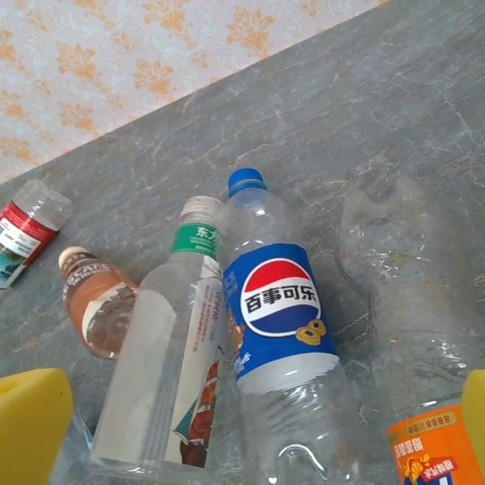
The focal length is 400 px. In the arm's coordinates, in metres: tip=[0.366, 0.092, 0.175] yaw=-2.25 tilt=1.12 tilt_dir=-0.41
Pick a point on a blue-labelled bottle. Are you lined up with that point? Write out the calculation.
Blue-labelled bottle: at (276, 314)
Going straight down, the gripper lands at: (408, 453)
Gap right in the picture ≈ -0.050 m
Gap up in the picture ≈ 0.068 m
Picture right, in the arm's axes = (cos(yaw), sin(yaw)) = (cos(-2.25), sin(-2.25)) = (-0.628, -0.778)
Picture up, in the arm's axes = (-sin(yaw), cos(yaw)) = (0.778, -0.628)
Move = gap right × picture right + gap up × picture up = -0.050 × (-0.628, -0.778) + 0.068 × (0.778, -0.628) = (0.084, -0.004) m
Target = tip + move = (0.366, 0.092) + (0.084, -0.004) = (0.450, 0.088) m
Length of the move = √(0.084² + (-0.004)²) = 0.084 m
Lined up (within 0.02 m)? 0.084 ≥ 0.02, so no
